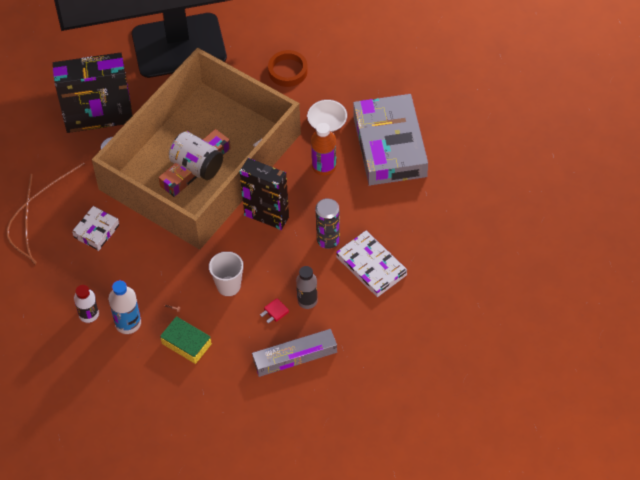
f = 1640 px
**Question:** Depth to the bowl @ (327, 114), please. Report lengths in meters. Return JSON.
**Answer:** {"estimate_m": 3.97}

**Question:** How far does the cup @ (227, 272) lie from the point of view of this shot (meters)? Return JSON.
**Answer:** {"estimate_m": 3.71}

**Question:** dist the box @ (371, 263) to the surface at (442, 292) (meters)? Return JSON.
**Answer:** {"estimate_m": 0.17}

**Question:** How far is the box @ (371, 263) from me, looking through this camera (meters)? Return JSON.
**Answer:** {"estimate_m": 3.71}

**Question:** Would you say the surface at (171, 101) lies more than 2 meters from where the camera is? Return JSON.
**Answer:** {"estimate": true}

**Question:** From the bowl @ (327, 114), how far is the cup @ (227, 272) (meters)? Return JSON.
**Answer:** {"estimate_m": 0.51}

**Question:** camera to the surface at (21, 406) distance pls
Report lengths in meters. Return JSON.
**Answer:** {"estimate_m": 3.56}

